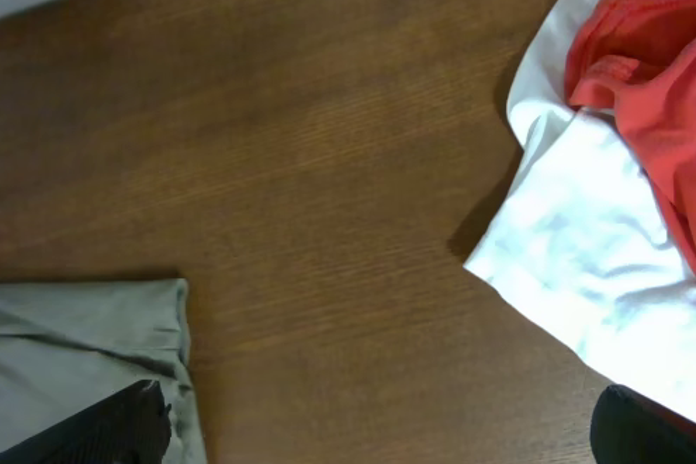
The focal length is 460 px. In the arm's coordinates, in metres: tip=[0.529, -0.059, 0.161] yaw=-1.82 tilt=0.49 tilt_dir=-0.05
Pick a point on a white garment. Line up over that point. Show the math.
White garment: at (578, 259)
Where the gripper would land: (412, 315)
Error right in the picture ≈ 0.086 m
Error up in the picture ≈ 0.031 m
Picture right, in the arm's axes = (cos(yaw), sin(yaw)) = (cos(-1.82), sin(-1.82)) = (-0.247, -0.969)
Picture up, in the arm's axes = (-sin(yaw), cos(yaw)) = (0.969, -0.247)
Move = error right × picture right + error up × picture up = 0.086 × (-0.247, -0.969) + 0.031 × (0.969, -0.247) = (0.009, -0.091) m
Goal = tip + move = (0.529, -0.059) + (0.009, -0.091) = (0.538, -0.150) m
Distance to move = √(0.009² + (-0.091)²) = 0.091 m
Lined up before the move (within 0.02 m)? 0.091 ≥ 0.02, so no
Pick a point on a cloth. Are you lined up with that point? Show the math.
Cloth: at (44, 346)
Where the gripper would land: (412, 315)
Error right in the picture ≈ -0.232 m
Error up in the picture ≈ -0.024 m
Picture right, in the arm's axes = (cos(yaw), sin(yaw)) = (cos(-1.82), sin(-1.82)) = (-0.247, -0.969)
Picture up, in the arm's axes = (-sin(yaw), cos(yaw)) = (0.969, -0.247)
Move = error right × picture right + error up × picture up = -0.232 × (-0.247, -0.969) + (-0.024) × (0.969, -0.247) = (0.034, 0.231) m
Goal = tip + move = (0.529, -0.059) + (0.034, 0.231) = (0.563, 0.172) m
Distance to move = √(0.034² + 0.231²) = 0.233 m
Lined up (within 0.02 m)? 0.233 ≥ 0.02, so no
